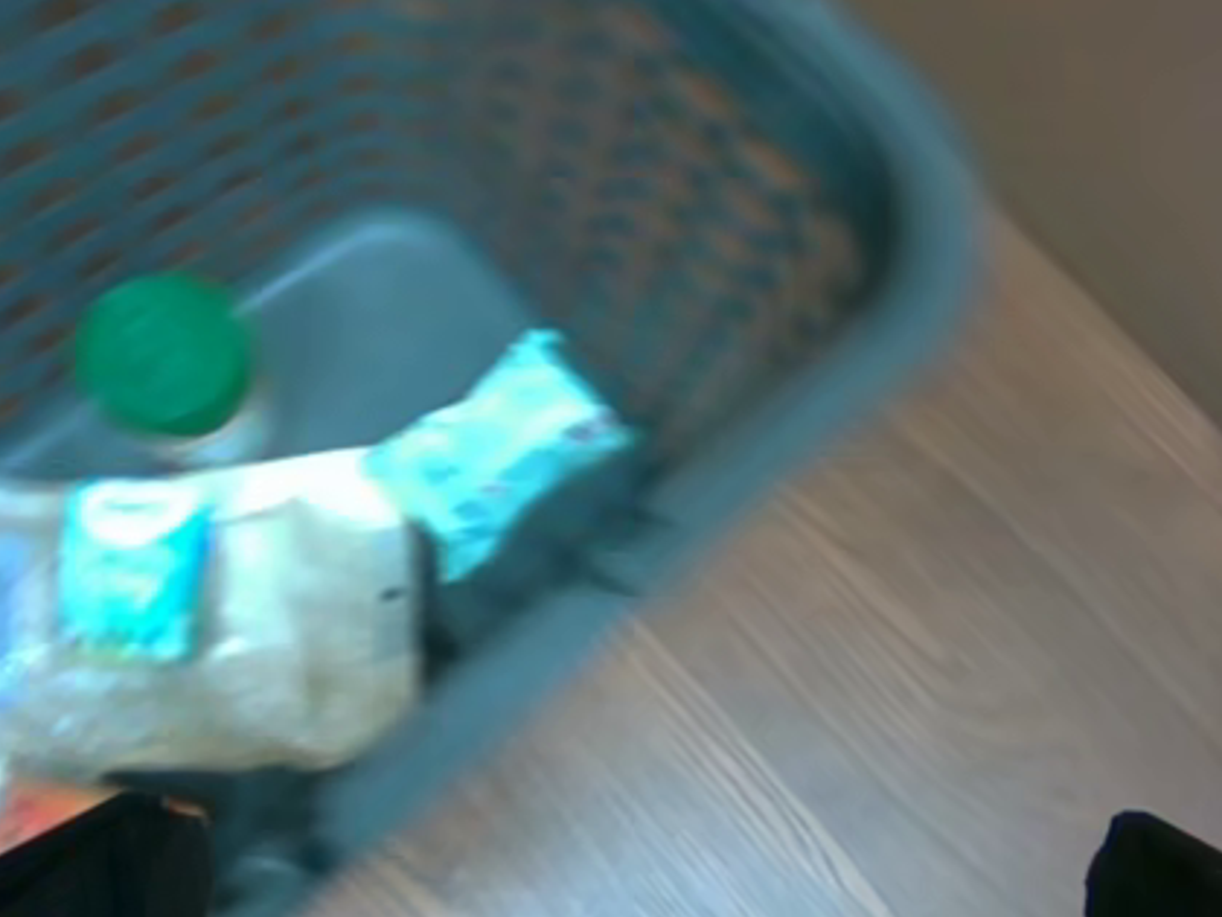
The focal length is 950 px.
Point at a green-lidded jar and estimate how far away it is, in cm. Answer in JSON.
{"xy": [164, 339], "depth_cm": 38.6}
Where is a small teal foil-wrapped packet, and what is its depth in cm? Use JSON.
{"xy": [469, 467], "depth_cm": 45.2}
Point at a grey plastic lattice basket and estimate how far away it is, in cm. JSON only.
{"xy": [650, 170], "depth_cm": 36.2}
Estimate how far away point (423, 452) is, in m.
0.447
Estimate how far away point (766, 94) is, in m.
0.299
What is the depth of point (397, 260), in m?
0.506
